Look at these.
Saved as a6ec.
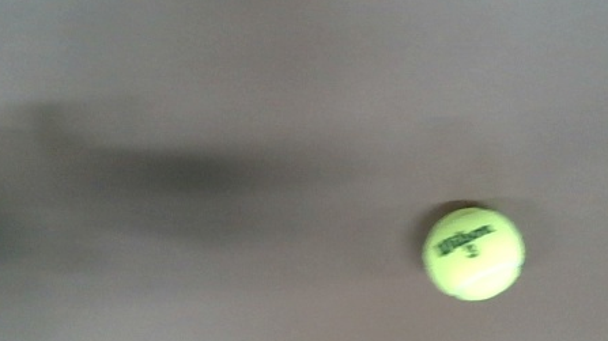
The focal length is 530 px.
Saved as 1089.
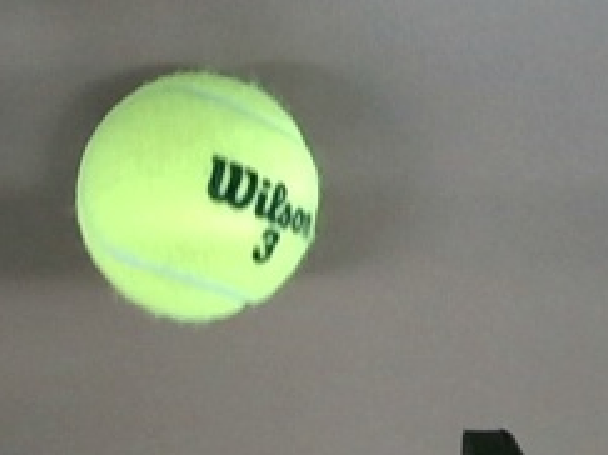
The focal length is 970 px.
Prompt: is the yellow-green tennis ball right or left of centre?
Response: left

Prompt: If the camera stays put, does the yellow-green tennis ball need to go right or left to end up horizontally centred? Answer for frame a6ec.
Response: left

